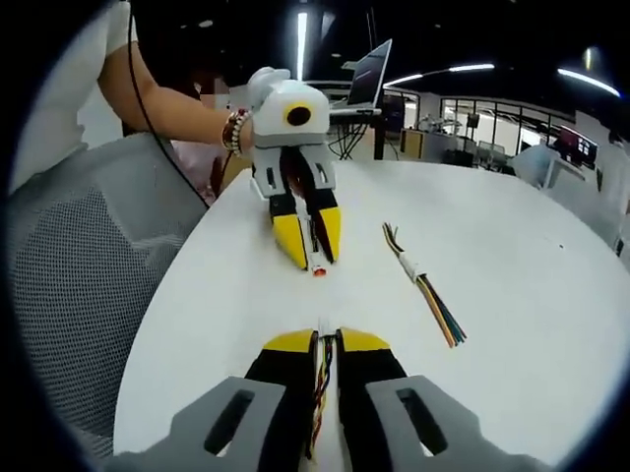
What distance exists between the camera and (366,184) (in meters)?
0.38

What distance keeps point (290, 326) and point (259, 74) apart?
229mm

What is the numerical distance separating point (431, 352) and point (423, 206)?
0.24 meters

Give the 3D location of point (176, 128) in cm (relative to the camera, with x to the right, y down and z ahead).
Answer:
(-23.1, -17.7, 23.3)

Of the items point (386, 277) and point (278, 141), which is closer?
point (386, 277)

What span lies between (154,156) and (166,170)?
3.2cm

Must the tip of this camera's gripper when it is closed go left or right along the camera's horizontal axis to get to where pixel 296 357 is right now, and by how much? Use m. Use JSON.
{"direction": "left", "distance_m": 0.022}

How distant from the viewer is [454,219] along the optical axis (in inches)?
10.09

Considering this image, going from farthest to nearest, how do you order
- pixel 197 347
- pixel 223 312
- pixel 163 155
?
pixel 163 155 → pixel 223 312 → pixel 197 347

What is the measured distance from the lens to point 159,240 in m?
0.21

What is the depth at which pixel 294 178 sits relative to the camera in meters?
0.24

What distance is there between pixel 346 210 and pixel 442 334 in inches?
7.92

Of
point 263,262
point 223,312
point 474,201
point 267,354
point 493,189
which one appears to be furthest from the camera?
point 493,189

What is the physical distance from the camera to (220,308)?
0.14 meters

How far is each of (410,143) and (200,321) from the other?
5.37 meters

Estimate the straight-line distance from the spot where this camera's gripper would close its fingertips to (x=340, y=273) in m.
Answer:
0.06

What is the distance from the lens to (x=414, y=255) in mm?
193

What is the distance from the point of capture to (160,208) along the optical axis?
221mm

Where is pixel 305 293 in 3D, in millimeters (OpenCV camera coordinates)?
(-13, 41, 157)

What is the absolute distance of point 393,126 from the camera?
16.229 ft

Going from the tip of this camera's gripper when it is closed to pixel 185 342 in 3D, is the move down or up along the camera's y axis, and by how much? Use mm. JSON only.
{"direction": "down", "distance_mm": 18}

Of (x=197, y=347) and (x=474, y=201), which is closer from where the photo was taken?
(x=197, y=347)

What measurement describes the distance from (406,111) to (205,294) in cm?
660.6

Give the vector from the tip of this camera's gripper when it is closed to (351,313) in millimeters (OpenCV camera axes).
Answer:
(9, -4, 13)

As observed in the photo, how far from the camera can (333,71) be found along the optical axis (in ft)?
14.31

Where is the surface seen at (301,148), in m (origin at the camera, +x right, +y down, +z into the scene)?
(-0.023, -0.098, 0.208)

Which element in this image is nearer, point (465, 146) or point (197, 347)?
point (197, 347)
